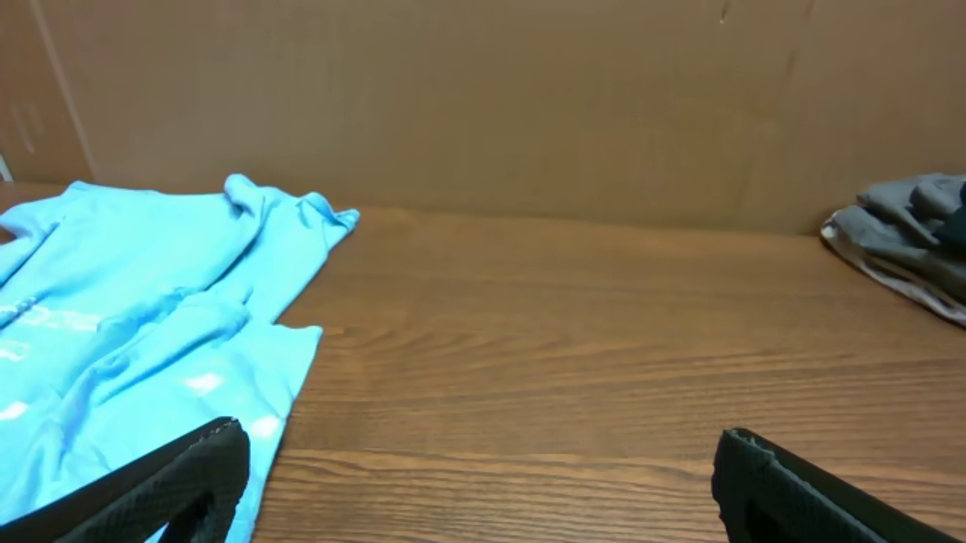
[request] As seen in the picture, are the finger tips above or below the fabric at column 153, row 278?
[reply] The finger tips appear below the fabric at column 153, row 278 in the picture.
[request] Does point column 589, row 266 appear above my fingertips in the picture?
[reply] Yes.
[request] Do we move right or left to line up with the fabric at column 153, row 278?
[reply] Left.
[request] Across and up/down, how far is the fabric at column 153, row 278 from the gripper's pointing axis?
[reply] You'd move 27.8 centimetres to the left and 11.1 centimetres down.
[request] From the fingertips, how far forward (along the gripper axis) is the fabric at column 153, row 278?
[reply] That'd be 29.2 centimetres.
